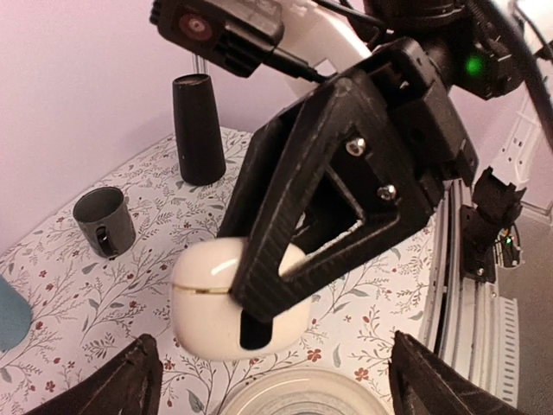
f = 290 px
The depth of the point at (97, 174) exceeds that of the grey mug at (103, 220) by 22.6 centimeters.
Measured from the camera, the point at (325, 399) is 27.1 centimeters away.
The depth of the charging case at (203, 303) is 8.7 centimeters.
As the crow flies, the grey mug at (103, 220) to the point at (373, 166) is 40.1 centimeters.
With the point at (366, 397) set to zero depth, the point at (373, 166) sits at -17.0 centimeters.
